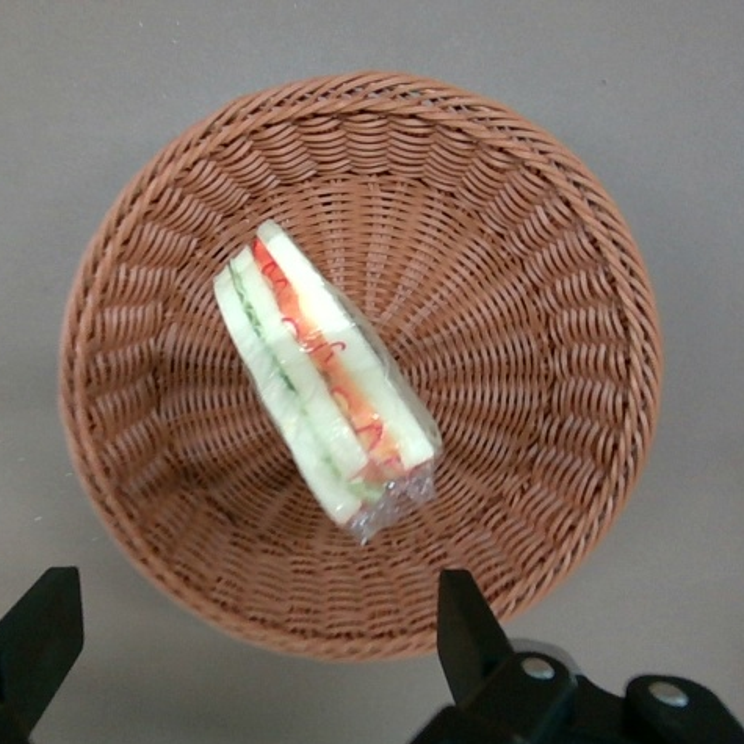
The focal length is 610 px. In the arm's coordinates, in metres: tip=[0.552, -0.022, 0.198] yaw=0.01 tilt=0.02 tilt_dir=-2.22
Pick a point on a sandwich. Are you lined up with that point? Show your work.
Sandwich: at (321, 378)
Spot straight below the gripper: (291, 412)
Error right in the image ~ 0.016 m
Error up in the image ~ 0.040 m
Image right, in the arm's axes = (cos(yaw), sin(yaw)) = (cos(0.01), sin(0.01)) = (1.000, 0.010)
Image up, in the arm's axes = (-sin(yaw), cos(yaw)) = (-0.010, 1.000)
Move = error right * image right + error up * image up = 0.016 * (1.000, 0.010) + 0.040 * (-0.010, 1.000) = (0.016, 0.040) m
Target = tip + move = (0.552, -0.022) + (0.016, 0.040) = (0.568, 0.018) m
Length of the move = sqrt(0.016**2 + 0.040**2) = 0.043 m
Lined up (within 0.02 m)? 0.043 >= 0.02, so no
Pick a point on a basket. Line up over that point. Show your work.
Basket: at (541, 393)
Spot straight below the gripper: (291, 412)
Error right in the image ~ 0.139 m
Error up in the image ~ 0.013 m
Image right, in the arm's axes = (cos(yaw), sin(yaw)) = (cos(0.01), sin(0.01)) = (1.000, 0.010)
Image up, in the arm's axes = (-sin(yaw), cos(yaw)) = (-0.010, 1.000)
Move = error right * image right + error up * image up = 0.139 * (1.000, 0.010) + 0.013 * (-0.010, 1.000) = (0.139, 0.014) m
Target = tip + move = (0.552, -0.022) + (0.139, 0.014) = (0.691, -0.008) m
Length of the move = sqrt(0.139**2 + 0.014**2) = 0.140 m
Lined up to begin with (within 0.02 m)? 0.140 >= 0.02, so no
